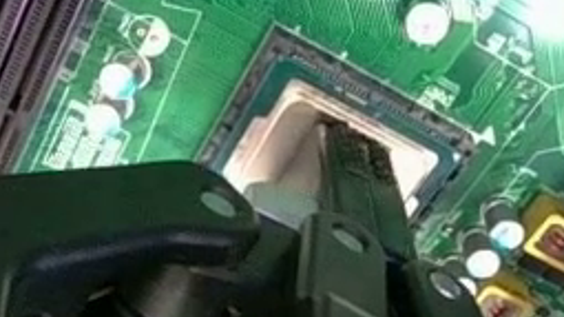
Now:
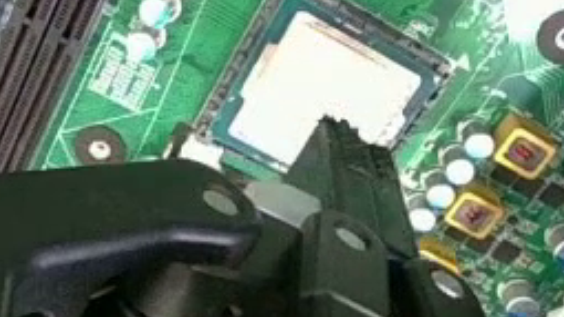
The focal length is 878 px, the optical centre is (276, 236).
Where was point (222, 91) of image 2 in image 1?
hidden
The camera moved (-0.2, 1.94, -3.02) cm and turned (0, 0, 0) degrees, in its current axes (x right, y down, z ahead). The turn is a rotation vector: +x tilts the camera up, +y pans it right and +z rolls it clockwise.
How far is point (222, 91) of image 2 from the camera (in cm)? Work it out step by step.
Match in image 1: hidden, so can't triangulate
Depth ≈ 19.3 cm
